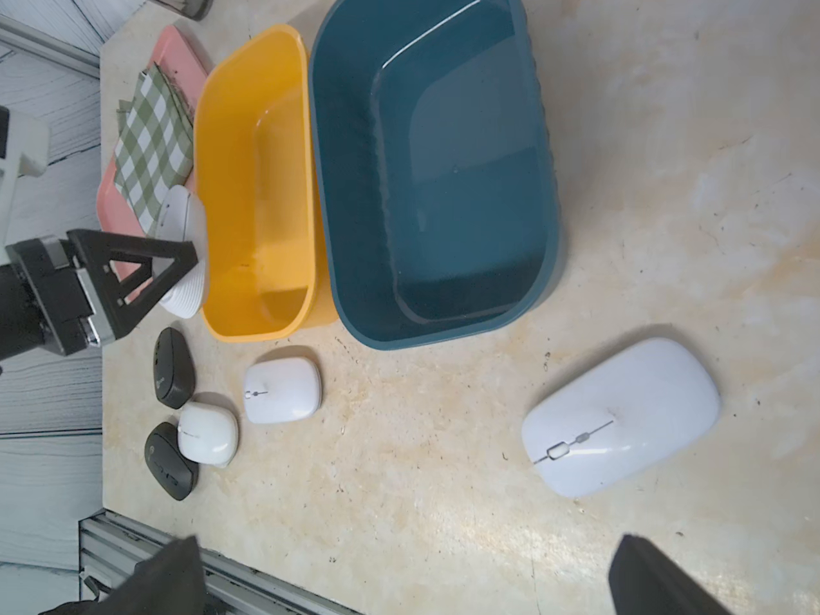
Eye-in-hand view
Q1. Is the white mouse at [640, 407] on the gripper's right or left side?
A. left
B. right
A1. B. right

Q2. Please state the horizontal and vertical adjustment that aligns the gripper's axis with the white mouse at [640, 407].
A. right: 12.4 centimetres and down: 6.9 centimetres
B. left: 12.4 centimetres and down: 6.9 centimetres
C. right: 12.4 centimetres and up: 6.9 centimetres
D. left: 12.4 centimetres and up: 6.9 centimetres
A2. A. right: 12.4 centimetres and down: 6.9 centimetres

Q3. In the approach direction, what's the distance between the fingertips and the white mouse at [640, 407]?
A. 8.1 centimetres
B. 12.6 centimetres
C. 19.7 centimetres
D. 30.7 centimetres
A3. B. 12.6 centimetres

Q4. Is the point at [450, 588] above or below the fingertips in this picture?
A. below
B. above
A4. A. below

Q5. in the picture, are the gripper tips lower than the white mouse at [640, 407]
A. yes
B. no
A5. A. yes

